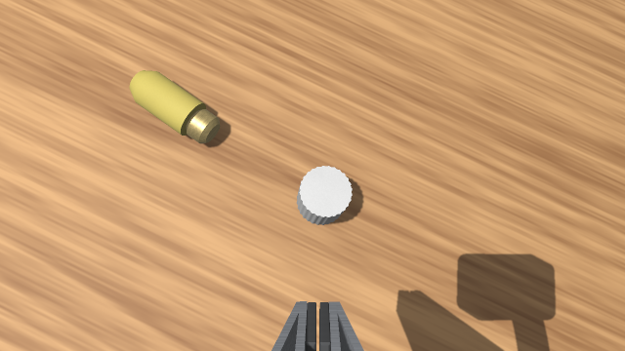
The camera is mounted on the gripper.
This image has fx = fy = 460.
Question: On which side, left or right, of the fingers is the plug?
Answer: left

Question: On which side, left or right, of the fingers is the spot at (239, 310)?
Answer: left

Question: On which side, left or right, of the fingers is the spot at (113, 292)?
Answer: left

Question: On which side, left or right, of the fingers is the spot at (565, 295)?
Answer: right

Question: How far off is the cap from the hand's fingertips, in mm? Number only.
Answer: 130

